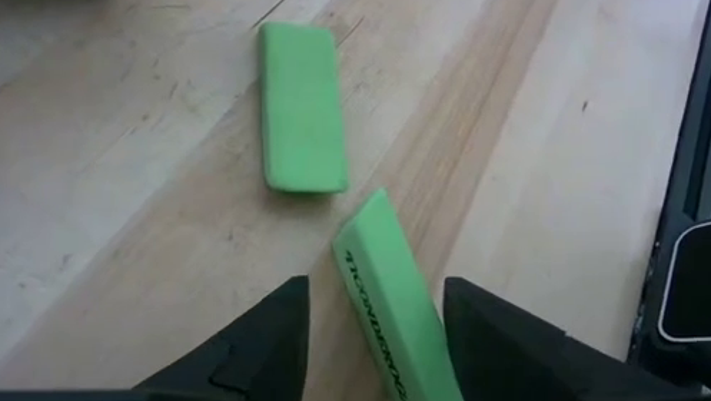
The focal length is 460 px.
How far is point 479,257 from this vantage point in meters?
0.140

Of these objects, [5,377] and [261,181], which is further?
[261,181]

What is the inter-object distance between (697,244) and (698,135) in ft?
0.244

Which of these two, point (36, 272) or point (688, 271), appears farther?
point (688, 271)

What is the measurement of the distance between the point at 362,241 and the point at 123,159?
64 mm

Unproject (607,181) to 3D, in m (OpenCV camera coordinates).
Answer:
(0.090, -0.007, 0.169)

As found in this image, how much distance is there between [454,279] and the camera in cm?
10.4

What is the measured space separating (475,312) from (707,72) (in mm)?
202

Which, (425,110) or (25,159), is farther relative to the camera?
(425,110)

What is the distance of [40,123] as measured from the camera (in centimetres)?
11.1

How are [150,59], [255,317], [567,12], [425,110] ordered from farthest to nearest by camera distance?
[567,12] > [425,110] > [150,59] > [255,317]

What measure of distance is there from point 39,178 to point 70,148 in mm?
10

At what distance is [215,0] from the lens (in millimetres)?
141

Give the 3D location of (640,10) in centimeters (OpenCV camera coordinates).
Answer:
(12.8, -8.5, 21.5)

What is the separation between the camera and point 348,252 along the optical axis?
115 mm

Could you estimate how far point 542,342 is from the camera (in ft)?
0.238

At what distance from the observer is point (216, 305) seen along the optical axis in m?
0.110

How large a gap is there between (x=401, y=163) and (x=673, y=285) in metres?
0.089

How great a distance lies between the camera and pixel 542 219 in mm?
153

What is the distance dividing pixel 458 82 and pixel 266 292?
3.85 inches

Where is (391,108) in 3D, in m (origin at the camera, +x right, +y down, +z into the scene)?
(0.011, -0.029, 0.149)

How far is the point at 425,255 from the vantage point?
0.134 metres

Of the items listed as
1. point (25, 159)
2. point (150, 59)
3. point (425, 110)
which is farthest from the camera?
point (425, 110)
